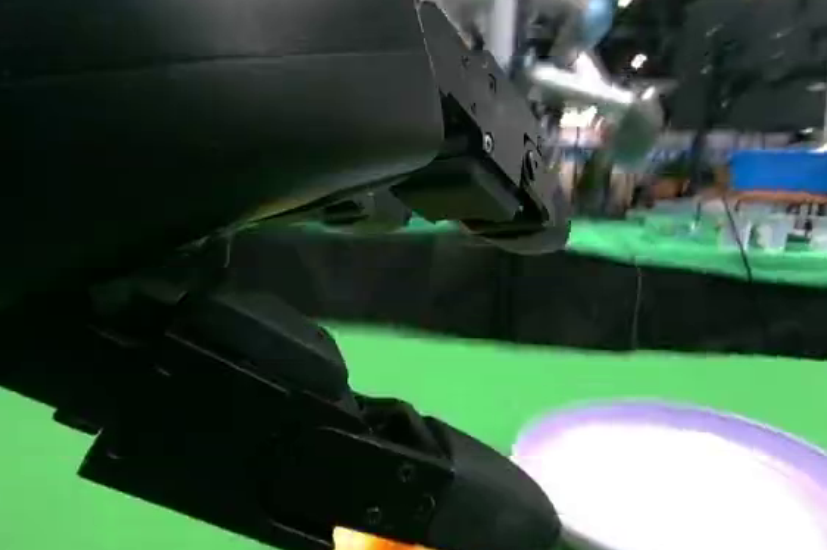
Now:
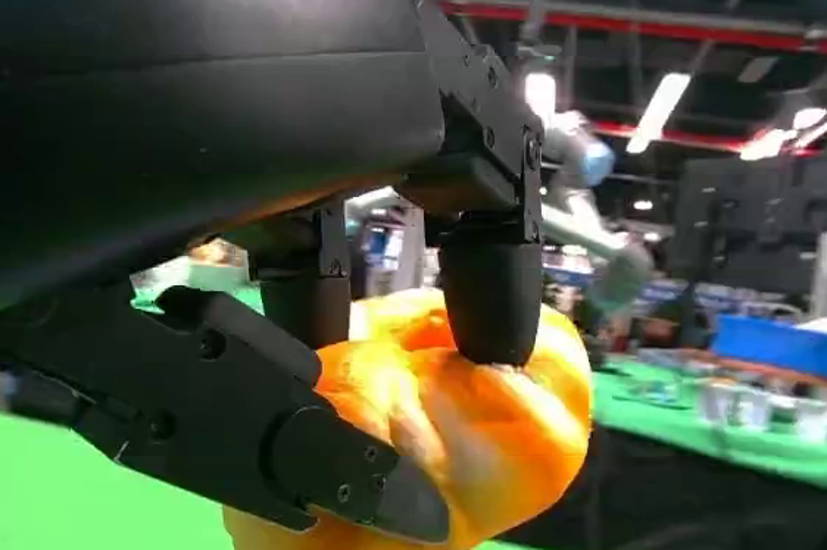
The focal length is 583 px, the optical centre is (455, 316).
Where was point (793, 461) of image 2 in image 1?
[810, 271]
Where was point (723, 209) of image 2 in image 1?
[725, 52]
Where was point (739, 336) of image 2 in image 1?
[756, 168]
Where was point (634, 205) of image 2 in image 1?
[632, 64]
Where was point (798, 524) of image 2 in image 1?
[816, 326]
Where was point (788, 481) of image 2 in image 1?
[805, 290]
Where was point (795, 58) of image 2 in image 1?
out of view
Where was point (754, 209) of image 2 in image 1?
[758, 47]
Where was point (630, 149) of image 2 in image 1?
[621, 2]
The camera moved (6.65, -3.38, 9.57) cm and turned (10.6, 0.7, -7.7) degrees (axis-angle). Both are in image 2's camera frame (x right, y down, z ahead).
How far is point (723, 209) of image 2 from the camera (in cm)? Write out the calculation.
In image 1: (725, 52)
Lens distortion: small
Without the rotation = (725, 52) rotated by (-10.6, -0.7, 7.7) degrees = (725, 209)
Disparity in x = 725 - 723 = 2 px, too small to triangulate
Depth by eye ≈ 231.3 cm
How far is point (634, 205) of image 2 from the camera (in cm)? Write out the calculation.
In image 1: (632, 64)
Lens distortion: small
Without the rotation = (632, 64) rotated by (-10.6, -0.7, 7.7) degrees = (638, 208)
Disparity in x = 638 - 634 = 4 px, too small to triangulate
Depth by eye ≈ 442.6 cm
